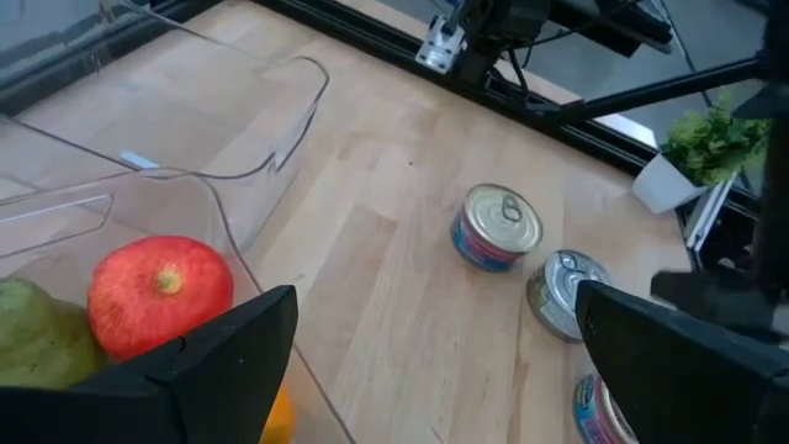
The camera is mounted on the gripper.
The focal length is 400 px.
side shift to align with the apple at (162, 290)	Left 13.6 cm.
